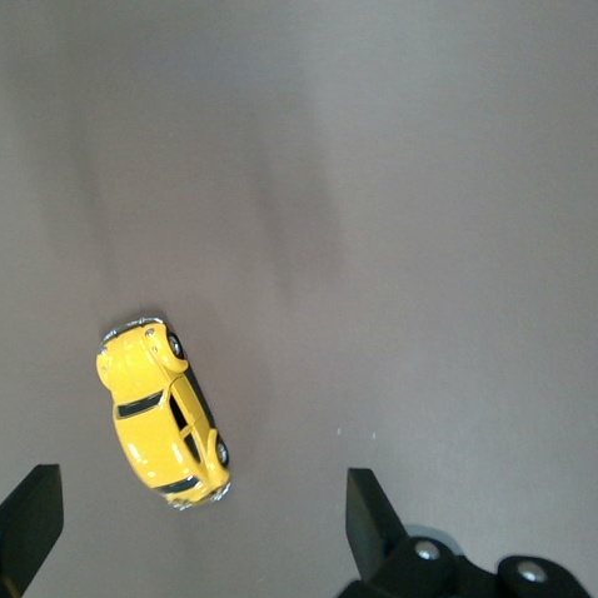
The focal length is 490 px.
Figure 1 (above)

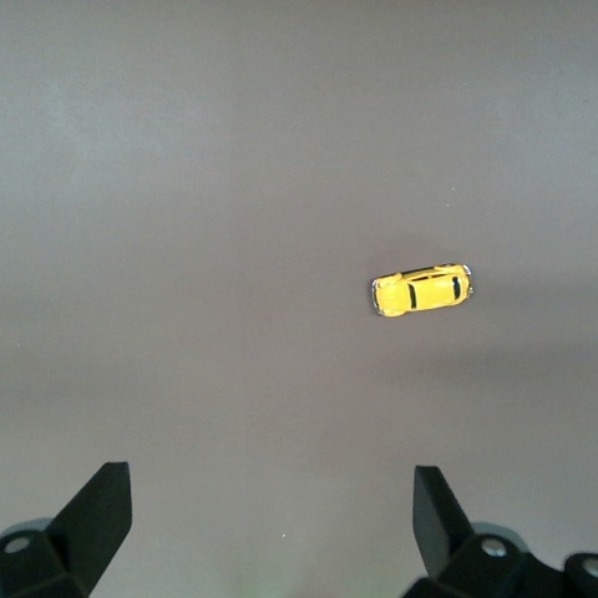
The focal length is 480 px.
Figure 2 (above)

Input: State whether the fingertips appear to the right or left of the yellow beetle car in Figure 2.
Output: left
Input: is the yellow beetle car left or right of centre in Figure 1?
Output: left
